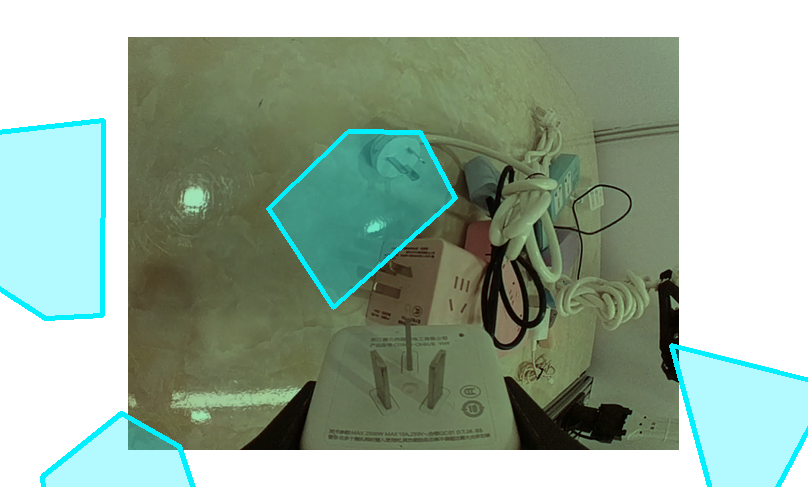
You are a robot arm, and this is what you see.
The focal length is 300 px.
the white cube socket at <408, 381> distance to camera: 8cm
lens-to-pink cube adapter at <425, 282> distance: 18cm
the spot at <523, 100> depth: 40cm
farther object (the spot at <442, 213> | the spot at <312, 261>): the spot at <442, 213>
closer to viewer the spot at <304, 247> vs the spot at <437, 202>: the spot at <304, 247>
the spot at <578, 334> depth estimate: 57cm
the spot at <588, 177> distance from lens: 63cm
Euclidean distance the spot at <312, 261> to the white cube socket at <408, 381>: 12cm
